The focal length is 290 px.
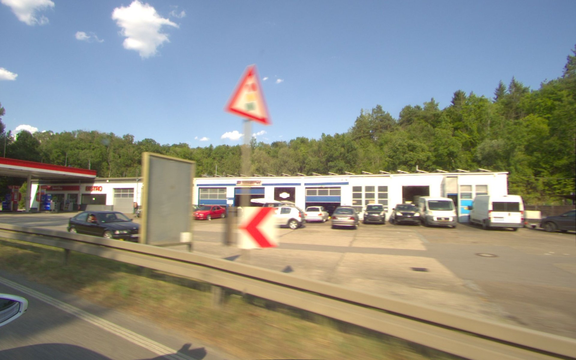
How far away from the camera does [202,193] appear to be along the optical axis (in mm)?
34620

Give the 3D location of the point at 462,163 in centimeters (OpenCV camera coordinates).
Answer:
(3401, -411, 5757)

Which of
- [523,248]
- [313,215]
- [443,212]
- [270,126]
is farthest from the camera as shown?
[313,215]

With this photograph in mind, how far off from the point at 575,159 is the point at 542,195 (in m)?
6.64

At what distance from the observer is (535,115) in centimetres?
5817

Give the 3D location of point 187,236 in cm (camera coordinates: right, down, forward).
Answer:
(-229, 111, 668)

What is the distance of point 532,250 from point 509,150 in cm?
4344

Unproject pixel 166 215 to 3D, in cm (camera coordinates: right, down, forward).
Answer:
(-258, 60, 621)

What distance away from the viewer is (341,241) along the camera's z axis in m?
15.2

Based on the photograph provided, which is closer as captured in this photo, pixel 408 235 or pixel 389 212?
pixel 408 235

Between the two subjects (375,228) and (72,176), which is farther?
(72,176)

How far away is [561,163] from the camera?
141ft

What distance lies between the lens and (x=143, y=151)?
5.83 metres

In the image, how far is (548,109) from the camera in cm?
5713

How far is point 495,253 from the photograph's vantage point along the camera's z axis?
12.2 meters

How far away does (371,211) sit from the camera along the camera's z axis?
2404 centimetres

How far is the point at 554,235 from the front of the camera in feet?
62.4

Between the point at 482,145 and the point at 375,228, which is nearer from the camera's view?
the point at 375,228

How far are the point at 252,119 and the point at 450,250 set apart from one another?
1247 cm

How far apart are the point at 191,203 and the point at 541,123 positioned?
69.3m

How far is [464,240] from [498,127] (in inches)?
2044

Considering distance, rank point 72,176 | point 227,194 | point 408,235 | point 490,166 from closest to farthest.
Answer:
point 408,235 < point 227,194 < point 72,176 < point 490,166

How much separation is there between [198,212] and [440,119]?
71065 millimetres
